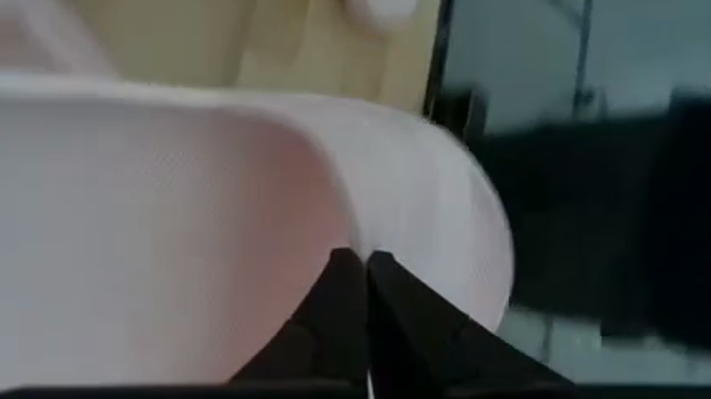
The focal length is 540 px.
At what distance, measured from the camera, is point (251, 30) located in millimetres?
393

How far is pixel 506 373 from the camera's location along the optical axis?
62 mm

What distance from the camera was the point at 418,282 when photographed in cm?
9.1

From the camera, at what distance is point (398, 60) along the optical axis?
50.0 cm

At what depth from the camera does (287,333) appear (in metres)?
0.070

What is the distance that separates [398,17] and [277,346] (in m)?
0.431

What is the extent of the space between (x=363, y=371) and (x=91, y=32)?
12.83 inches

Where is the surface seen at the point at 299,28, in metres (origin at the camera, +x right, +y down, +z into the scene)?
(-0.045, -0.136, 0.423)

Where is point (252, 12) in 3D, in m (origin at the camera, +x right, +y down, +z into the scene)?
(-0.077, -0.140, 0.394)

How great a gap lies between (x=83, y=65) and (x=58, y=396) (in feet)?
0.819

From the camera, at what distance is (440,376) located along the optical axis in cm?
6.2

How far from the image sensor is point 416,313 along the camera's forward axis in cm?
7.8

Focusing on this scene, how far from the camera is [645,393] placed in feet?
0.121

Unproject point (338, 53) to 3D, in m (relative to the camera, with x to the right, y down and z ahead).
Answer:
(-0.015, -0.123, 0.451)

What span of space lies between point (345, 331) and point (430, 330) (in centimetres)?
1.1

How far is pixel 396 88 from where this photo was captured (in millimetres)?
499
